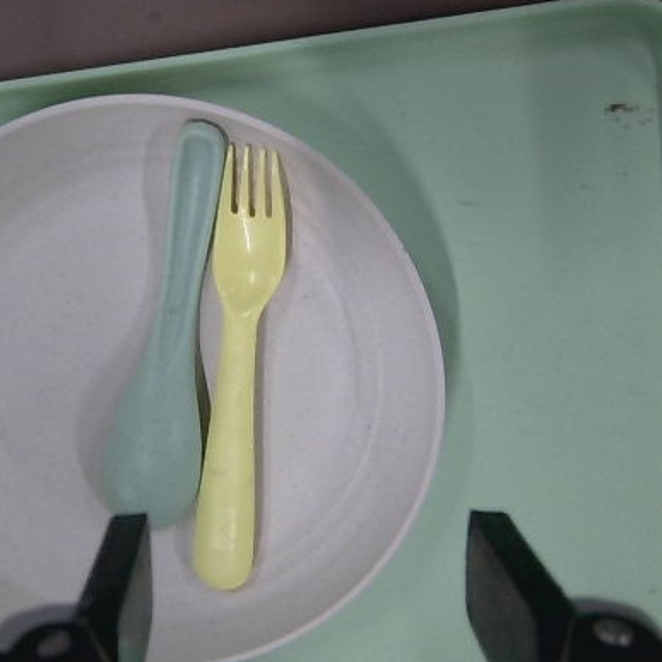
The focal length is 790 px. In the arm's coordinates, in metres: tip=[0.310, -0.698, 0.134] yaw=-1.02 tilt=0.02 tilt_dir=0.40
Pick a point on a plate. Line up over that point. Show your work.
Plate: pixel (2, 317)
Spot straight below the gripper: (283, 399)
Offset right in the image ≈ -0.099 m
Offset up in the image ≈ 0.032 m
Image right, in the arm's axes = (cos(yaw), sin(yaw)) = (cos(-1.02), sin(-1.02)) = (0.523, -0.852)
Image up, in the arm's axes = (-sin(yaw), cos(yaw)) = (0.852, 0.523)
Move = offset right × image right + offset up × image up = -0.099 × (0.523, -0.852) + 0.032 × (0.852, 0.523) = (-0.025, 0.101) m
New position = tip + move = (0.310, -0.698) + (-0.025, 0.101) = (0.285, -0.597) m
Distance to move = √((-0.025)² + 0.101²) = 0.104 m
Lined up already (within 0.02 m)? 0.104 ≥ 0.02, so no
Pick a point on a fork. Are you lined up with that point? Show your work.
Fork: pixel (250, 223)
Spot straight below the gripper: (283, 399)
Offset right in the image ≈ -0.010 m
Offset up in the image ≈ 0.064 m
Image right, in the arm's axes = (cos(yaw), sin(yaw)) = (cos(-1.02), sin(-1.02)) = (0.523, -0.852)
Image up, in the arm's axes = (-sin(yaw), cos(yaw)) = (0.852, 0.523)
Move = offset right × image right + offset up × image up = -0.010 × (0.523, -0.852) + 0.064 × (0.852, 0.523) = (0.049, 0.042) m
New position = tip + move = (0.310, -0.698) + (0.049, 0.042) = (0.359, -0.656) m
Distance to move = √(0.049² + 0.042²) = 0.065 m
Lined up (within 0.02 m)? 0.065 ≥ 0.02, so no
